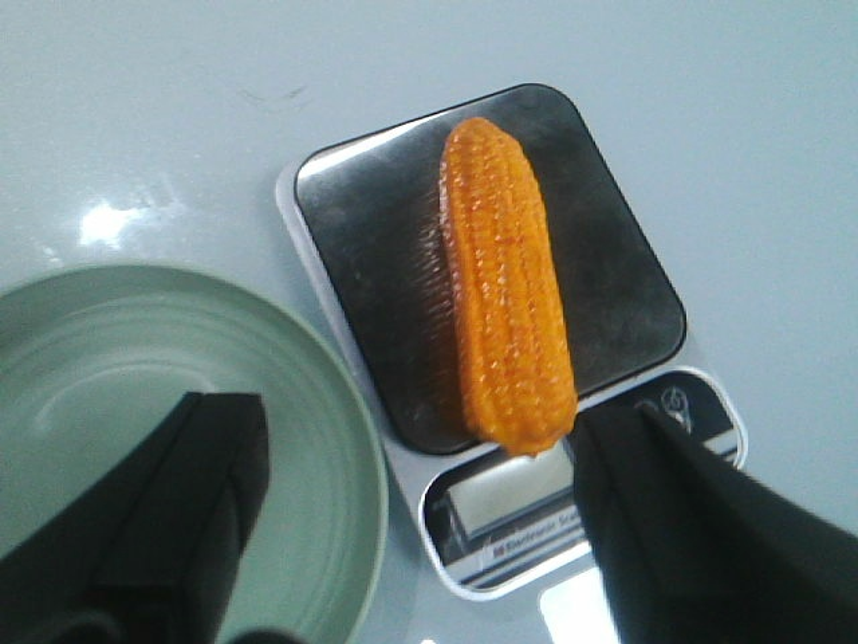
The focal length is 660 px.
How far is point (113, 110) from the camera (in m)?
0.316
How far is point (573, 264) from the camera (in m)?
0.282
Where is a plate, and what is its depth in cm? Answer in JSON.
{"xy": [105, 342], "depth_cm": 27.6}
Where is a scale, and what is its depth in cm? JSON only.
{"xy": [496, 515], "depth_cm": 26.3}
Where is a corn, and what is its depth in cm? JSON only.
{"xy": [516, 381], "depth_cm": 22.6}
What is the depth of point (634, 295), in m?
0.282
